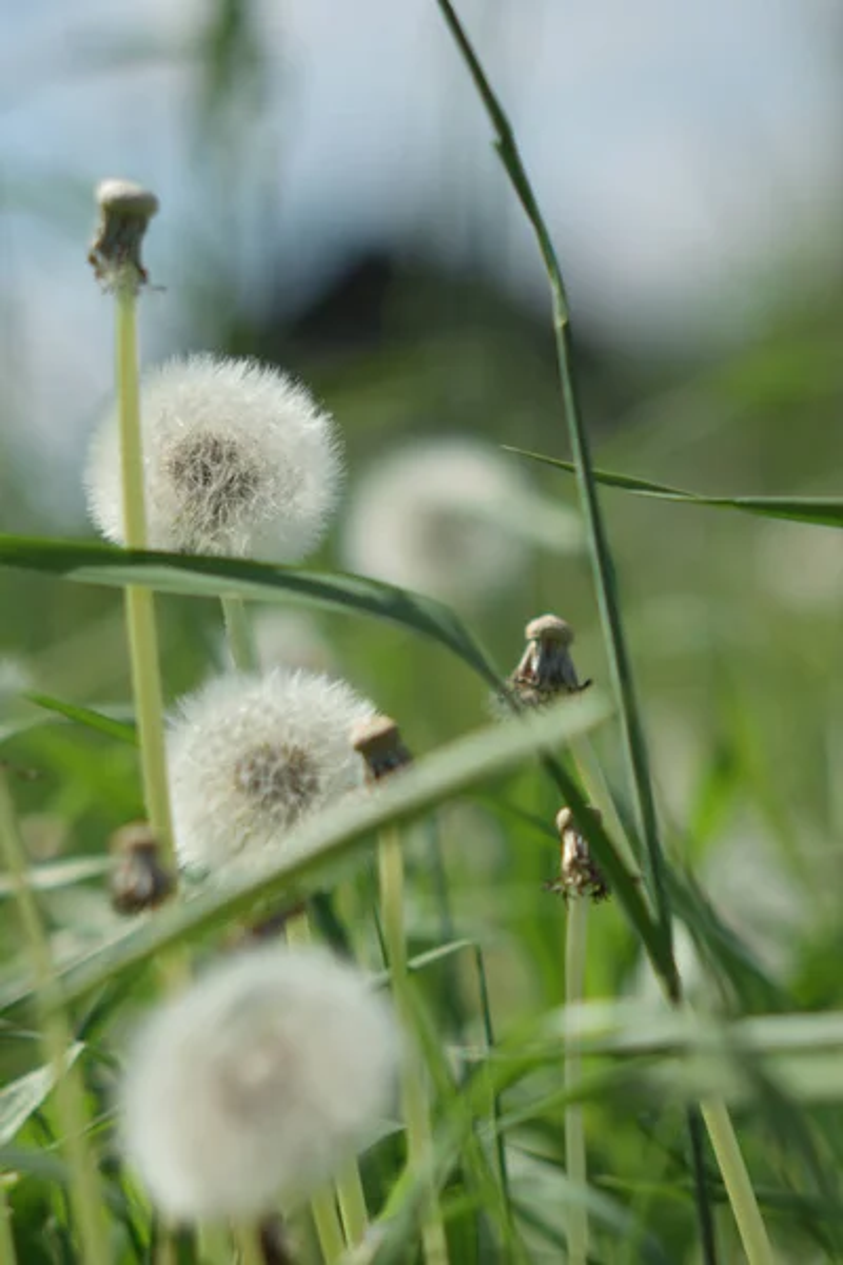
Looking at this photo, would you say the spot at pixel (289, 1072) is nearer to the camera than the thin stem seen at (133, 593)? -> yep
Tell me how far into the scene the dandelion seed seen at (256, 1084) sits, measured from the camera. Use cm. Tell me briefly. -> It's about 43.8 centimeters away.
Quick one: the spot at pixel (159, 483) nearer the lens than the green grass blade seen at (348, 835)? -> nope
